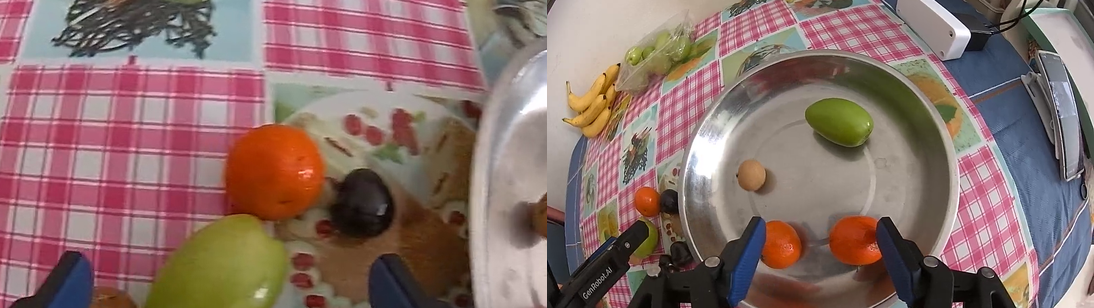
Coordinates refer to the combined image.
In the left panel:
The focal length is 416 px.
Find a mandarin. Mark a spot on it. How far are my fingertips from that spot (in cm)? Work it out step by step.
Where the fingertips would meet: pixel (226, 251), depth ≈ 13.1 cm
Mandarin: pixel (274, 170), depth ≈ 14.1 cm
Ahead = object depth - fingertip depth = 14.1 - 13.1 = 1.0 cm
Right of the fingertips ≈ 1.6 cm
Down from the fingertips ≈ -2.5 cm
Total distance = sqrt(ahead^2 + right^2 + down^2) = sqrt(1.0^2 + 1.6^2 + (-2.5)^2) = 3.1 cm
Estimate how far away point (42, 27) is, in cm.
19.5
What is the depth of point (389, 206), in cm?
15.3
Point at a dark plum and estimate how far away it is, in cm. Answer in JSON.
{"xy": [362, 201], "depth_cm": 15.2}
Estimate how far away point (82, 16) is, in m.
0.20
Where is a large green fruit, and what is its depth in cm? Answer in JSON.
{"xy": [217, 282], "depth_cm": 12.5}
